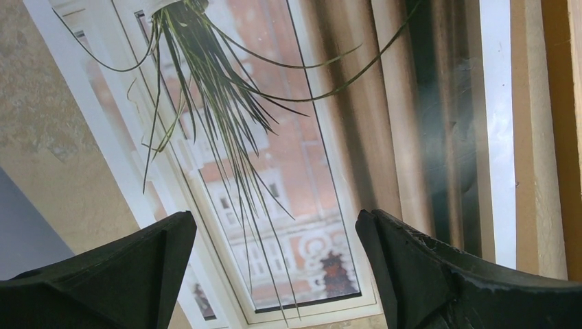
- How far away from the viewer does the point at (554, 262) sit? Roughly is fine.
- Approx. 24 centimetres
- Checking: how far is the point at (39, 103) from my camera right now? Roughly is fine.
- Approx. 22 centimetres
- How far does the point at (326, 127) lie from the point of view of this shot? Roughly is fine.
- Approx. 21 centimetres
- Find the distance between the point at (114, 183) and the camera. Roughly is fine.
- Approx. 24 centimetres
- Compute the depth of the point at (361, 14) in camera coordinates. Roughly is fine.
- Approx. 19 centimetres
- Work out how far the point at (53, 283) is from the camera's viewpoint. Roughly is fine.
- Approx. 6 centimetres
